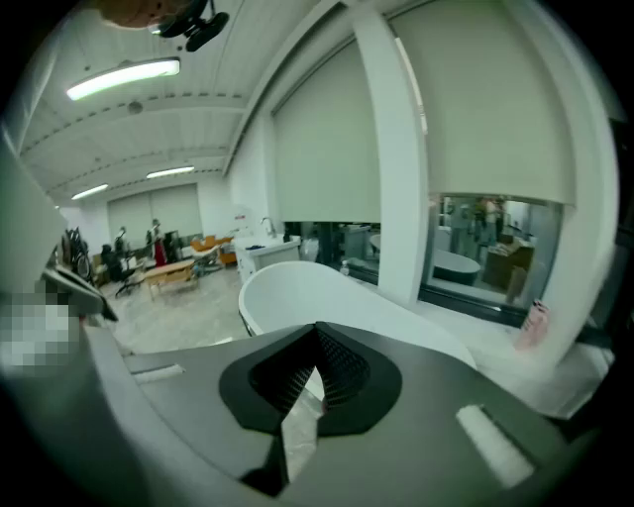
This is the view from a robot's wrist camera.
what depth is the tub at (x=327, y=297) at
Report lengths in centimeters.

107.7 centimeters

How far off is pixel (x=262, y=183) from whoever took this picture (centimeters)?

192.8 centimeters

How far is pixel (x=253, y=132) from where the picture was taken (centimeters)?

201.7 centimeters

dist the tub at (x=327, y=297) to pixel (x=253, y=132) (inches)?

108.4 inches

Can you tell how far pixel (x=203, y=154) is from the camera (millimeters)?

2851 millimeters

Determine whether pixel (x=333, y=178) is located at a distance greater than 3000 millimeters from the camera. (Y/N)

N

